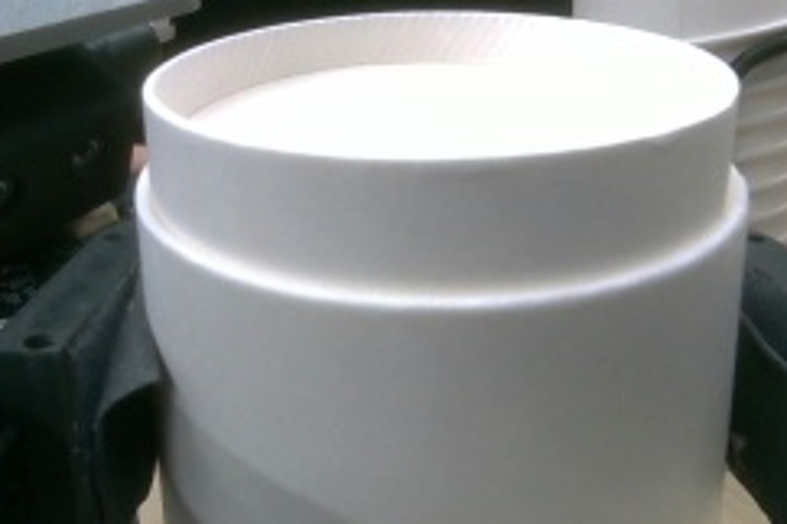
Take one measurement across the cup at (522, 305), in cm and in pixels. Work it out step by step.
True span ≈ 5.8 cm
Endpoints: (147, 305), (736, 305)
Apparent span = 736 - 147 = 589 px
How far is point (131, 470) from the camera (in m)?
0.074
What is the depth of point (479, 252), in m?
0.054
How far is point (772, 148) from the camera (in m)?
0.238
